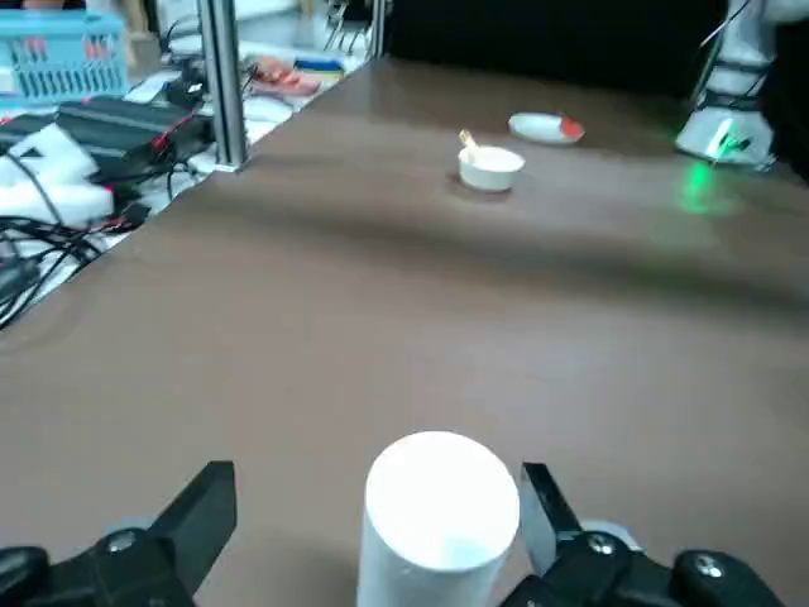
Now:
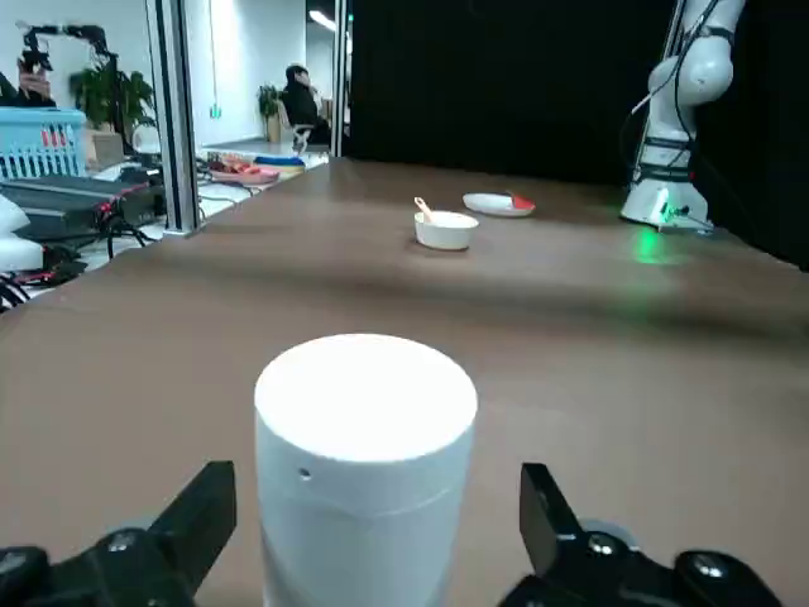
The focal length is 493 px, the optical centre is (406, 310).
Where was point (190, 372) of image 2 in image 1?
[258, 334]
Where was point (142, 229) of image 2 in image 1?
[193, 160]
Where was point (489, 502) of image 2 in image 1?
[514, 475]
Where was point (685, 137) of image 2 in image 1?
[761, 58]
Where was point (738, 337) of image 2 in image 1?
[768, 307]
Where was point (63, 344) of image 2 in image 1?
[146, 301]
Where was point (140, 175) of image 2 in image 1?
[184, 93]
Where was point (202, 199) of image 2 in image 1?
[246, 121]
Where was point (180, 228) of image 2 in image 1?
[230, 162]
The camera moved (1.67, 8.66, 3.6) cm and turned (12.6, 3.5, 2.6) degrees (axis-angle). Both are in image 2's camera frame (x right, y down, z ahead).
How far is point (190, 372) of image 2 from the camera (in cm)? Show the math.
Same point in image 1: (258, 334)
Lens distortion: small
With the camera's turn undone = (258, 334) rotated by (-12.6, -3.5, -2.6) degrees = (222, 455)
Disparity in y = 455 - 372 = 83 px
Pixels from centre = 455 - 310 = 145 px
Depth = (focal length * move down - pixels from centre * move ahead) / disparity = (493 * 8.66 - 145 * 3.6) / 83 = (4269.38 - 522) / 83 = 3747.38 / 83 = 45.1 cm
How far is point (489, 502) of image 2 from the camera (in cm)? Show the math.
Same point in image 1: (514, 475)
Lens distortion: small
With the camera's turn undone = (514, 475) rotated by (-12.6, -3.5, -2.6) degrees = (503, 599)
Disparity in y = 599 - 502 = 97 px
Pixels from centre = 599 - 310 = 289 px
Depth = (focal length * move down - pixels from centre * move ahead) / disparity = (493 * 8.66 - 289 * 3.6) / 97 = (4269.38 - 1040.4) / 97 = 3228.98 / 97 = 33.3 cm
